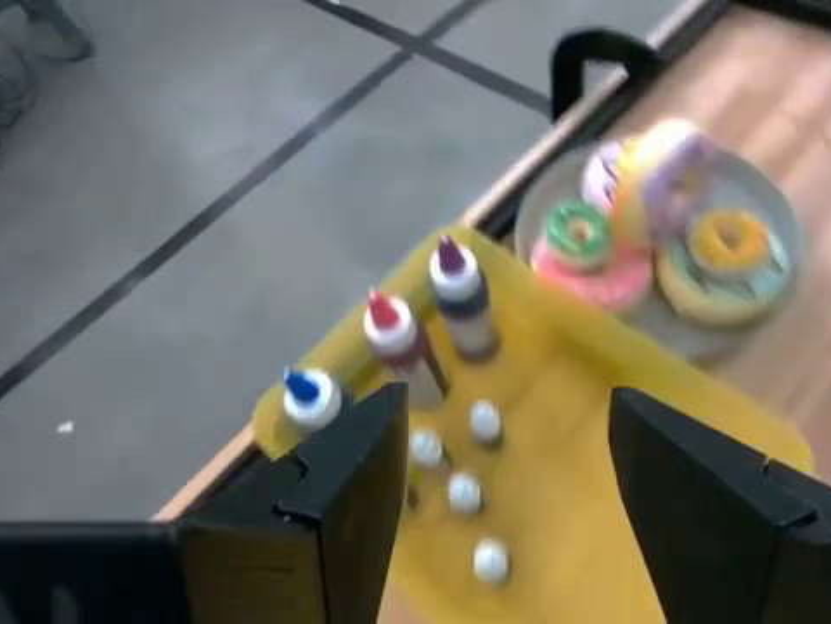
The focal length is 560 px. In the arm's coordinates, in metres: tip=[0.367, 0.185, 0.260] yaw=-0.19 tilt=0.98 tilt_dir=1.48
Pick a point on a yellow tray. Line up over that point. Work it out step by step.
Yellow tray: pixel (573, 354)
Where the gripper would land: (558, 611)
Offset right in the picture ≈ 0.025 m
Offset up in the picture ≈ 0.154 m
Picture right, in the arm's axes = (cos(yaw), sin(yaw)) = (cos(-0.19), sin(-0.19)) = (0.982, -0.189)
Picture up, in the arm's axes = (-sin(yaw), cos(yaw)) = (0.189, 0.982)
Move = offset right × picture right + offset up × picture up = 0.025 × (0.982, -0.189) + 0.154 × (0.189, 0.982) = (0.054, 0.147) m
Target = tip + move = (0.367, 0.185) + (0.054, 0.147) = (0.421, 0.332) m
Length of the move = √(0.054² + 0.147²) = 0.157 m
Lined up to begin with (within 0.02 m)? 0.157 ≥ 0.02, so no
